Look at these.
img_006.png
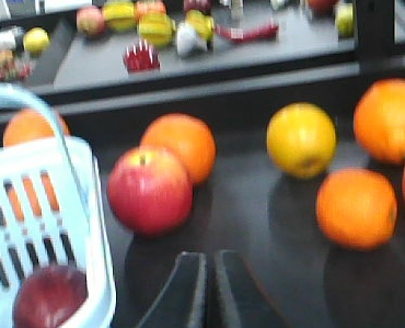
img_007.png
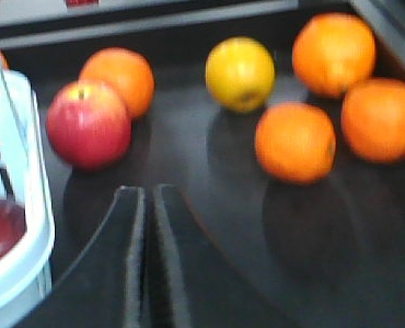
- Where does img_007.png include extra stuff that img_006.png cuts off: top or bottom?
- Bottom.
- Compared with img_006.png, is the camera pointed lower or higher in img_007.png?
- Lower.
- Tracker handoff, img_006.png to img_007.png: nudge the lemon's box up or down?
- Up.
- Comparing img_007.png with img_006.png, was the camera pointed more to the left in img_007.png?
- No.
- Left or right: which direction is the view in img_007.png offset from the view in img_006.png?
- Right.
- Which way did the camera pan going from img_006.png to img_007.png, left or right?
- Right.
